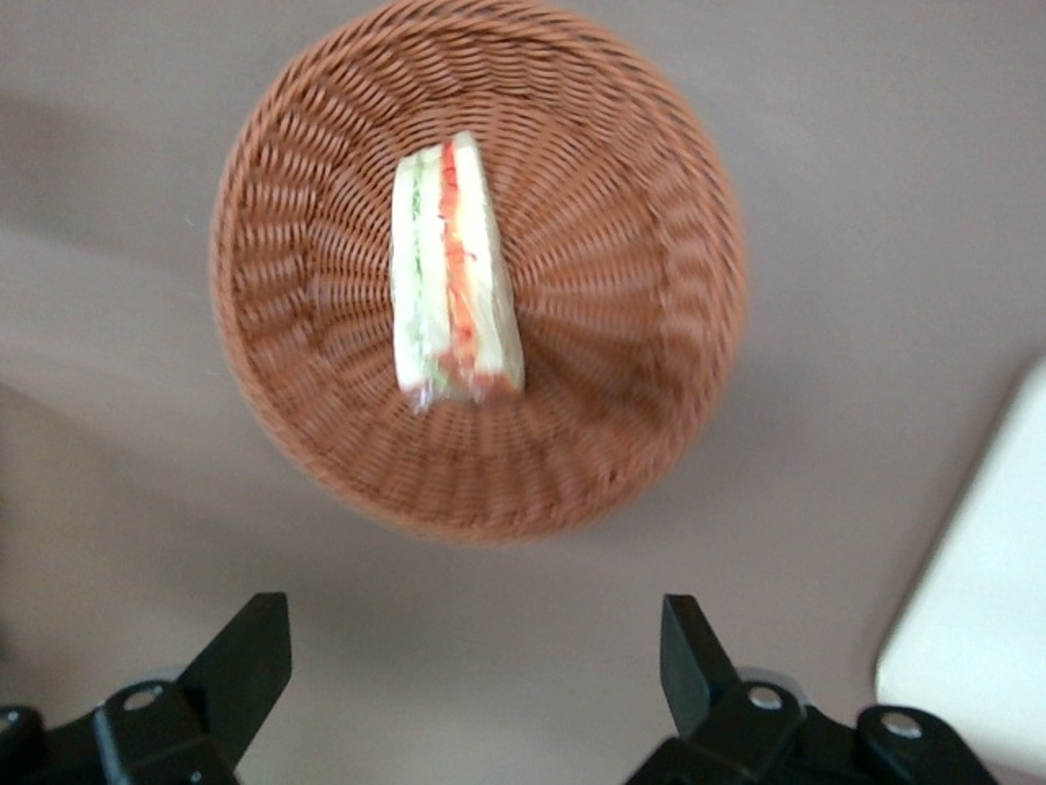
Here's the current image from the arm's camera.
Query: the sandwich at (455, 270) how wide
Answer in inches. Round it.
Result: 2
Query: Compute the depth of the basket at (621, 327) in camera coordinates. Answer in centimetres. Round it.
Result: 38
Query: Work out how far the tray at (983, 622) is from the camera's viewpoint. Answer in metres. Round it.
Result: 0.41
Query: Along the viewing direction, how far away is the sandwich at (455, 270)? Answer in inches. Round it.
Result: 12
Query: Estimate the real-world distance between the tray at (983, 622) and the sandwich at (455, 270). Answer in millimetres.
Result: 407
